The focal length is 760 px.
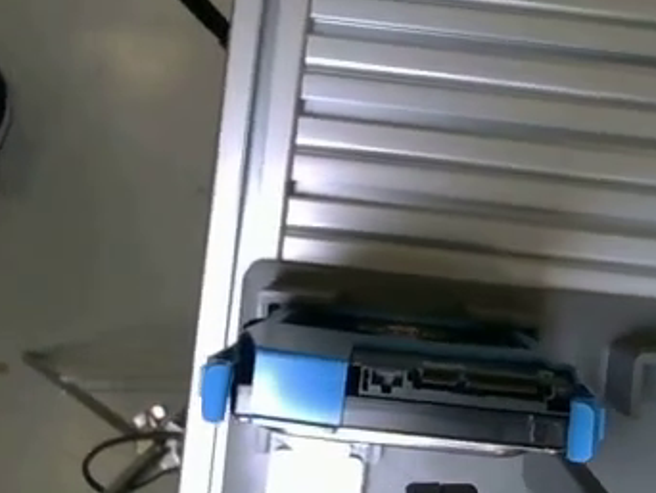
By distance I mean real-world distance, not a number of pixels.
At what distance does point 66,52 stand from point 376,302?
1.040 meters

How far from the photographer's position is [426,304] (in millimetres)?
367

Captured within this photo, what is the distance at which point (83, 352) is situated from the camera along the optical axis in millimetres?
1247

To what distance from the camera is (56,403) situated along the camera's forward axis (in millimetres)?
1256

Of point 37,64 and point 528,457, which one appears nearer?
point 528,457

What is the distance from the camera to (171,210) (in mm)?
1227

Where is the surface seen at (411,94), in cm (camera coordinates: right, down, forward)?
(4.1, -7.4, 36.5)

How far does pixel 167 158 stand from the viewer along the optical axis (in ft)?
4.026

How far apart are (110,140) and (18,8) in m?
0.266

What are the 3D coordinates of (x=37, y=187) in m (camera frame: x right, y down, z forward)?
(-0.467, -0.097, 1.252)

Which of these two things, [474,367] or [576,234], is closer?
[474,367]

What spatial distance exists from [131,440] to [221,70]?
24.15 inches

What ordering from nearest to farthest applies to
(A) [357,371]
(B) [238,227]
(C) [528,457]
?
(A) [357,371] < (C) [528,457] < (B) [238,227]

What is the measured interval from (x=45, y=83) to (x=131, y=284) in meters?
0.356

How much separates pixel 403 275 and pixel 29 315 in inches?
40.66

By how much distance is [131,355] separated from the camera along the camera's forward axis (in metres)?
1.237

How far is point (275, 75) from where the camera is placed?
1.212 ft

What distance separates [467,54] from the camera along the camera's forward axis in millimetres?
362

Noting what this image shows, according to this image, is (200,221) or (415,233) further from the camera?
(200,221)

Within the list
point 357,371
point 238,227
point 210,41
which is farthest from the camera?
point 210,41

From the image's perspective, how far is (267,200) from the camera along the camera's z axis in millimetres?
372

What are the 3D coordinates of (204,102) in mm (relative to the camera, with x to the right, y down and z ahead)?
(-196, -231, 1219)

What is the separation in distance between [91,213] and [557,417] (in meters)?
1.128
